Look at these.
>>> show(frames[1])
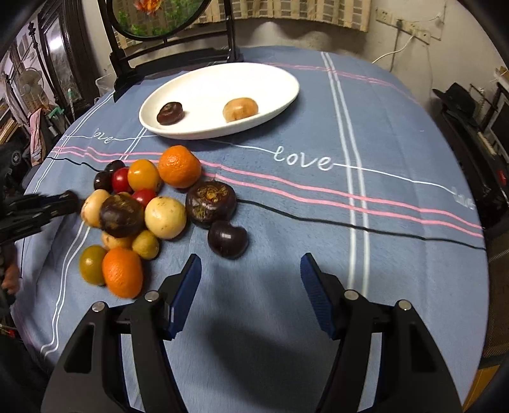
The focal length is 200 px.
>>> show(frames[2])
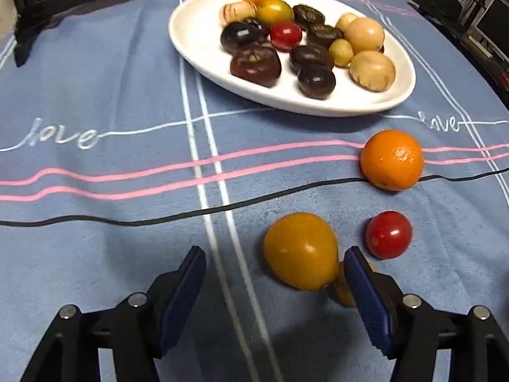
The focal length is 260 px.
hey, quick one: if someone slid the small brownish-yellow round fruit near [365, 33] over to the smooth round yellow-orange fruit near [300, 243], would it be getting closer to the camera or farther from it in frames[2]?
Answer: closer
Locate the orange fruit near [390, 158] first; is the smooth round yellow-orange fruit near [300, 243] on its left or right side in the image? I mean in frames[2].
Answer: left
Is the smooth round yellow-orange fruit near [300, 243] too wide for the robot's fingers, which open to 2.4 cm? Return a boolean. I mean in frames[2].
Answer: true
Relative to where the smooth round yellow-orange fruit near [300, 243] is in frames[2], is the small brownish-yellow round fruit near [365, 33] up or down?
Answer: up
